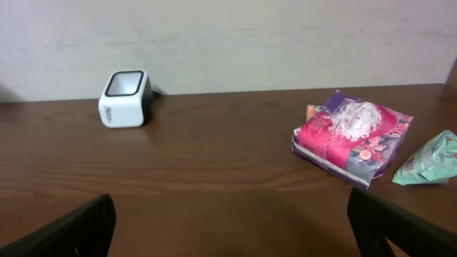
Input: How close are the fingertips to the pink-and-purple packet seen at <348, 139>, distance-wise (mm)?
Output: About 272 mm.
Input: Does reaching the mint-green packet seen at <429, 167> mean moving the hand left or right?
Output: Right.
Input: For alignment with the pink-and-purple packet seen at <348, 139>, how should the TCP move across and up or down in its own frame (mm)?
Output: Right: 163 mm, down: 73 mm.
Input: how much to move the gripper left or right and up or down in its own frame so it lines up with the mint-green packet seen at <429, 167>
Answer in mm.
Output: Right: 256 mm, down: 95 mm.
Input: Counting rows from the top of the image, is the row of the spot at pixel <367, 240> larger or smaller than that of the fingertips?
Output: Larger.
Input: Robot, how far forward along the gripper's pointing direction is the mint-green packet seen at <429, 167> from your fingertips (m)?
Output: About 0.173 m.
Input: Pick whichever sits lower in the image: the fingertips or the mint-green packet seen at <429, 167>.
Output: The fingertips.
